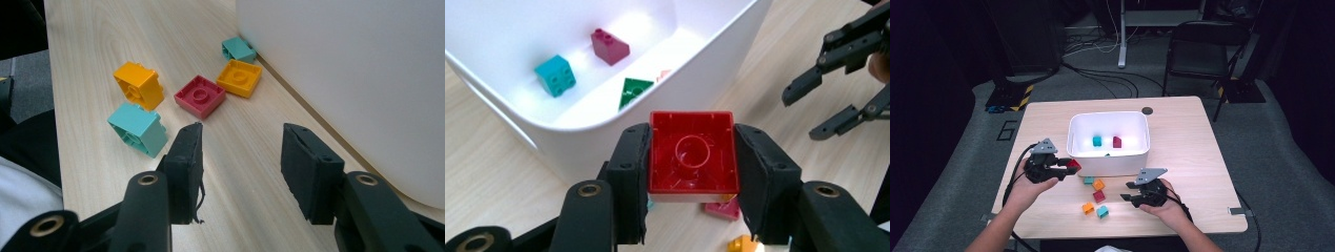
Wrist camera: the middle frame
For this image, determine the depth of the red brick at (692, 152). I need it in mm. Tell me briefly.
Looks like 99 mm.
Distance of the surface at (801, 47) from the lens, in mm? Tell me briefly.
Depth: 393 mm.
Give an estimate of the distance between the red brick at (692, 152) and the surface at (628, 94). I need it in mm. Tell me briefly.
Roughly 202 mm.
Report the depth value at the surface at (628, 94). I need it in mm. Tell me briefly.
Depth: 290 mm.
Please compute the straight-line distance between the surface at (637, 212) and the surface at (466, 195). I need it in mm. Tell me briefly.
Just about 249 mm.
